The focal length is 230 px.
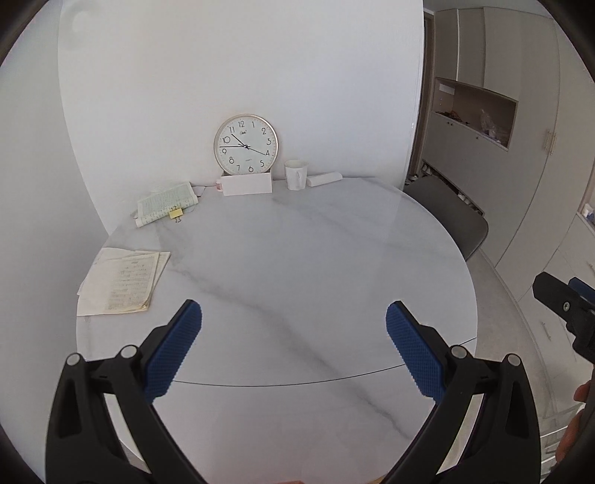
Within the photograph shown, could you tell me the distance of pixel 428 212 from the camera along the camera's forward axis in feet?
2.493

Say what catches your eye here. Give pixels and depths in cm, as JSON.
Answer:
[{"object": "round clock", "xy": [245, 145], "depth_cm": 80.0}, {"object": "white marble table", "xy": [298, 261], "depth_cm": 58.7}, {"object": "white cup", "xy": [296, 174], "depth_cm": 82.3}, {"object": "white box", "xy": [246, 184], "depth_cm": 82.6}]

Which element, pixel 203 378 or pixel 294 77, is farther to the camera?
pixel 294 77

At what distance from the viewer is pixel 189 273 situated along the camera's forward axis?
556 millimetres

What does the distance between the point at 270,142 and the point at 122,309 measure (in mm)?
732

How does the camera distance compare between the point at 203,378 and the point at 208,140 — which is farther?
the point at 208,140

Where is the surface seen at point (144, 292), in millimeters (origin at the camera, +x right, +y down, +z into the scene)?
(-382, 126, 493)

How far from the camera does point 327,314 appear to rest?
46.6 cm

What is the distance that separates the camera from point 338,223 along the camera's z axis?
2.310 ft

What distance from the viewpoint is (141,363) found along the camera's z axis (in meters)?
0.062

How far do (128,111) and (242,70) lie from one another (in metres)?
0.486

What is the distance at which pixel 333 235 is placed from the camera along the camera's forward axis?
26.09 inches

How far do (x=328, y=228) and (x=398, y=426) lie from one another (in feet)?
1.830

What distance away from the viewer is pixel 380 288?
0.512 metres

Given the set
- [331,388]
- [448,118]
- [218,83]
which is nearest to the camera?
[331,388]

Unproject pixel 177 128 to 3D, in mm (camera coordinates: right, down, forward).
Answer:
(-445, -448, 731)

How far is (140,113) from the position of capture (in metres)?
0.645

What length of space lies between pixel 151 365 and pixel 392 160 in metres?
1.101
